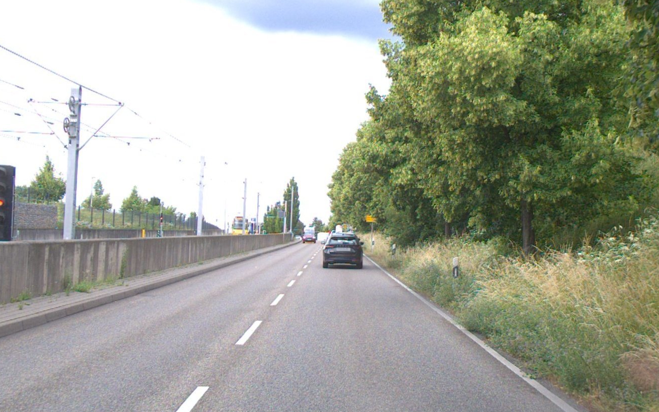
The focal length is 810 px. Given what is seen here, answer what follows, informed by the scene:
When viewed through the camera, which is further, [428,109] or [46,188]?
[46,188]

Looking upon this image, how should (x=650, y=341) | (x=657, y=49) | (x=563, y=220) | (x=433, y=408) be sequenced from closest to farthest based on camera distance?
(x=657, y=49) → (x=433, y=408) → (x=650, y=341) → (x=563, y=220)

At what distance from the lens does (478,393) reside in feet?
25.5

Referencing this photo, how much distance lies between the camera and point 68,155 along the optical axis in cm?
3219

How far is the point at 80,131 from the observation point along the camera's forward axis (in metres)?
32.7

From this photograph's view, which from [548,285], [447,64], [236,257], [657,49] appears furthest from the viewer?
[236,257]

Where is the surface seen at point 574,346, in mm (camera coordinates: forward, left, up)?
(8841, -2698, -1477)

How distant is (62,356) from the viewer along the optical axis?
10110 millimetres

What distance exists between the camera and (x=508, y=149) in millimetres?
17267

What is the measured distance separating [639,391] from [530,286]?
5598mm

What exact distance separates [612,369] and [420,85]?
11666 millimetres

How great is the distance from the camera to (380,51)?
34.2 meters

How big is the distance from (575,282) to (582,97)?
9.71 meters

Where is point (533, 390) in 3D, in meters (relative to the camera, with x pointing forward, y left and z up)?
(8.04, -2.04, -1.76)

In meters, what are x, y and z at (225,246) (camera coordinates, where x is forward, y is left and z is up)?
(42.19, 5.37, -1.99)

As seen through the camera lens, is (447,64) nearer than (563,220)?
Yes

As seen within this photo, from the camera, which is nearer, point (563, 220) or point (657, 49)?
point (657, 49)

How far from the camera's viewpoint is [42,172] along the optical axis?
2656 inches

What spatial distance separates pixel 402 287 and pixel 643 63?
57.6 ft

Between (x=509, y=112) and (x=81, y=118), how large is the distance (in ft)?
71.4

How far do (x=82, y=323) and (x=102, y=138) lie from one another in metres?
19.7

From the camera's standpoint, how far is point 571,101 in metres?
17.0

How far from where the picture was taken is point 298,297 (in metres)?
19.4
